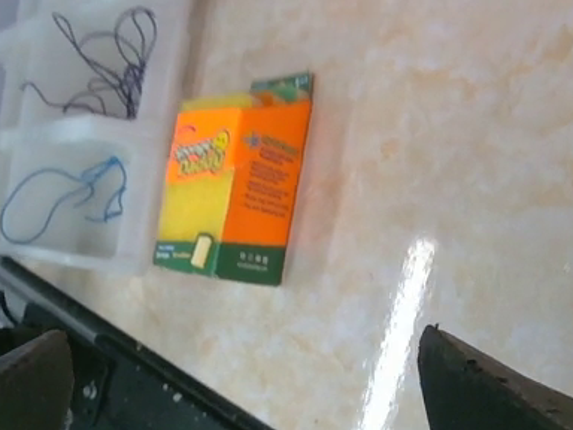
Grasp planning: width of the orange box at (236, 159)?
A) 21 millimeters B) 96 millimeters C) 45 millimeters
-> B) 96 millimeters
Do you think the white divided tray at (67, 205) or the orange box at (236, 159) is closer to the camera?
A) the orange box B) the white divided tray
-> A) the orange box
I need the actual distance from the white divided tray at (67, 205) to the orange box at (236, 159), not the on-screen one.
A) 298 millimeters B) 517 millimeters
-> A) 298 millimeters
